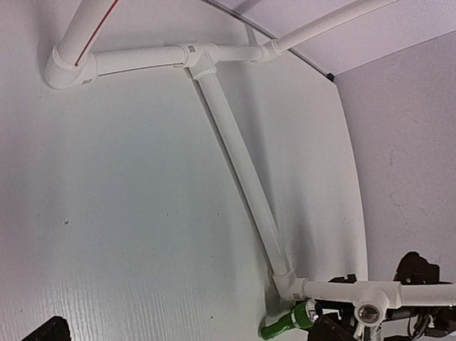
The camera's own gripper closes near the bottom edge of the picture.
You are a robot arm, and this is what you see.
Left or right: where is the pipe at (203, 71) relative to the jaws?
right
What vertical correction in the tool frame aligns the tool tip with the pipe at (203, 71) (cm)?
up by 8.1 centimeters
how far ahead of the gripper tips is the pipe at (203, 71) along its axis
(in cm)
about 31.4 centimeters
